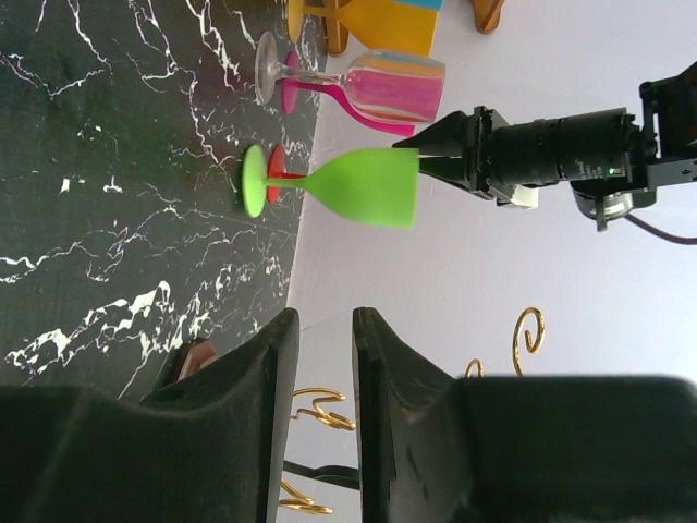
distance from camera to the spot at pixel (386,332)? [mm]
~112 millimeters.
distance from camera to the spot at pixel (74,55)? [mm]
~182 millimeters.
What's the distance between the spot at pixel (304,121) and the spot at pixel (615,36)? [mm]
~596 millimeters.
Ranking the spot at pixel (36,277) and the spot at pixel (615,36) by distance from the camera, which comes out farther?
The spot at pixel (615,36).
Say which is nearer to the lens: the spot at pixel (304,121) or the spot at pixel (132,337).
The spot at pixel (132,337).
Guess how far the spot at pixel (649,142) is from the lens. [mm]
~332 millimeters.
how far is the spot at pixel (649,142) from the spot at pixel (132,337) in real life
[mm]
~403 millimeters.
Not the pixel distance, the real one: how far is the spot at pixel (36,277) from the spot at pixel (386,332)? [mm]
~160 millimeters.
